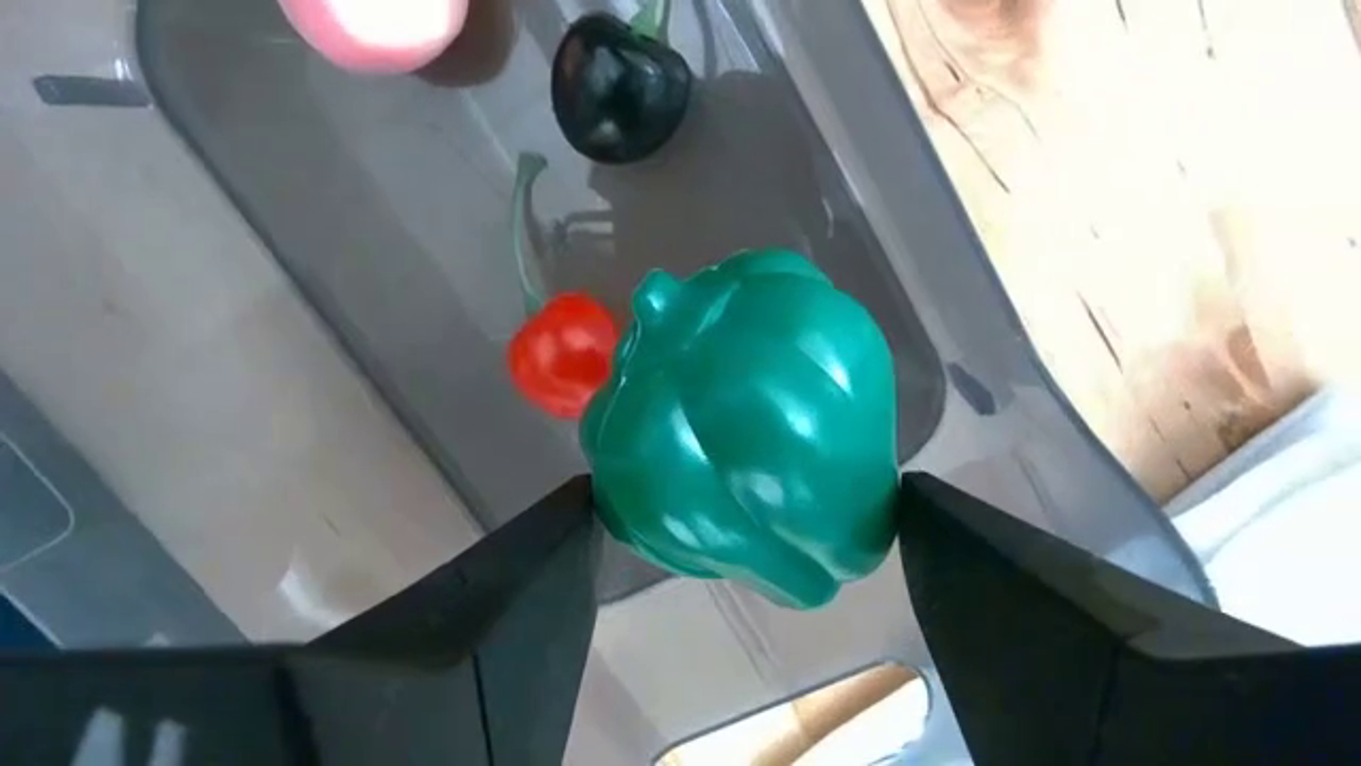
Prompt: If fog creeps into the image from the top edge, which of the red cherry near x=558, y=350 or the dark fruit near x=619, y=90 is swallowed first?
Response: the dark fruit

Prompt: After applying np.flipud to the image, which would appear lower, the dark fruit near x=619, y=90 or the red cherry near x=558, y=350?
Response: the dark fruit

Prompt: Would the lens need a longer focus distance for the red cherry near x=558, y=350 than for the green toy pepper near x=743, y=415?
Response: yes

